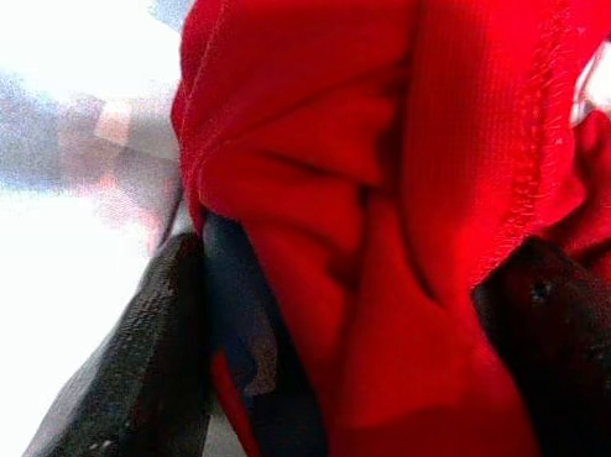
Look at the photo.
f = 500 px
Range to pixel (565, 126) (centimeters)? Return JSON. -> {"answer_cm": 7.1}
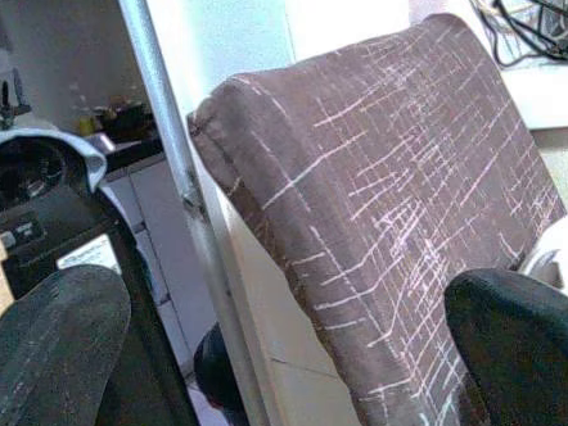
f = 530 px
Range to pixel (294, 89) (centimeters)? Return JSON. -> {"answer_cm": 31.7}
